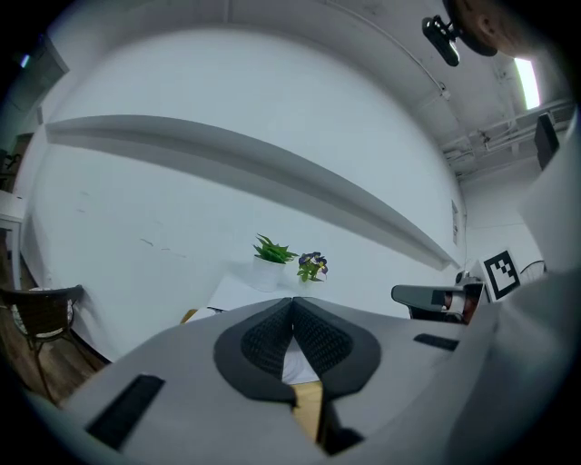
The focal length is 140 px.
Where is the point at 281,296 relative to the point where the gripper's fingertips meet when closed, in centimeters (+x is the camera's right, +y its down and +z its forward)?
(-3.6, 14.9, 29.7)

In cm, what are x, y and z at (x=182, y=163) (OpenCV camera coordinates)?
(-49.1, -30.9, 48.4)

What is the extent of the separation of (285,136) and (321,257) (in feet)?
1.54

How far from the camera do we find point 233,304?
0.27 meters

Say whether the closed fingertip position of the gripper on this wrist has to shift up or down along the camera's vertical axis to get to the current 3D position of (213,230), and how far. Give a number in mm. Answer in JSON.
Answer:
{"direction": "up", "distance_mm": 62}

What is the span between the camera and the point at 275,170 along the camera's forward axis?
0.61m

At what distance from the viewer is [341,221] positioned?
703mm

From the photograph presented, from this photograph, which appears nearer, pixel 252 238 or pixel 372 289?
pixel 252 238

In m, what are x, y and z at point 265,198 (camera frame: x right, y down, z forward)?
(-0.113, -0.150, 0.591)

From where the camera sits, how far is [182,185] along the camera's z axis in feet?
1.60

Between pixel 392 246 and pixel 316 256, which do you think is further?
pixel 392 246

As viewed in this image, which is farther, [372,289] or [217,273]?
[372,289]

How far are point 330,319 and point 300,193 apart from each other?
2.026ft

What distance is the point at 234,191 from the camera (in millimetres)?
554

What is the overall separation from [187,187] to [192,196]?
0.05 m

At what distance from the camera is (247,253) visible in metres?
0.56

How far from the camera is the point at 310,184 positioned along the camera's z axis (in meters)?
0.66

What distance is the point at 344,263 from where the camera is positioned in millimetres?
698

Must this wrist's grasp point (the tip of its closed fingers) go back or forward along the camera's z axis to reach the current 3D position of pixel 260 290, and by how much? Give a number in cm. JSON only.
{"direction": "forward", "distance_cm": 28.6}

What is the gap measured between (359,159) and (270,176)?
42.8 centimetres

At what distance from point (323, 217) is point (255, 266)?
422 millimetres

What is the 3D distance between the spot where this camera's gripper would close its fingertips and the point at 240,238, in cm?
49.6

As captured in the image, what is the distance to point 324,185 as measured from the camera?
640mm

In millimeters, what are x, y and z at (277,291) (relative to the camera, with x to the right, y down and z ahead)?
(-45, 198, 432)

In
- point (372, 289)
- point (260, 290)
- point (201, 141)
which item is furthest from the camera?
point (372, 289)

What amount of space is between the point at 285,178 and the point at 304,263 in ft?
1.34

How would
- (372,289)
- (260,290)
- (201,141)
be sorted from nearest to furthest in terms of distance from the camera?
(260,290), (201,141), (372,289)
